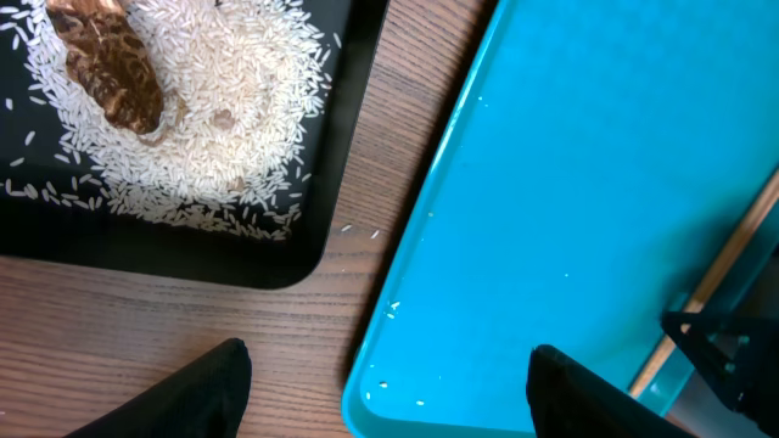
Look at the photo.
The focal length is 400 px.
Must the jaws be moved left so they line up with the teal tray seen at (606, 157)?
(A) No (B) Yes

A

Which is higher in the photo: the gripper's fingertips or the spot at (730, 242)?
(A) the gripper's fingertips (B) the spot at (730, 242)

B

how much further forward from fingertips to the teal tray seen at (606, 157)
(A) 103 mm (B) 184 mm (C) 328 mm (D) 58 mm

B

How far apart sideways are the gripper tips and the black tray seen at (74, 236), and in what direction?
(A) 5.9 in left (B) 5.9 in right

A

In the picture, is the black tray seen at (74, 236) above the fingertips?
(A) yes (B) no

A

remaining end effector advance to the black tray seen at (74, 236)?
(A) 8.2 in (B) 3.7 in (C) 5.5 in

B

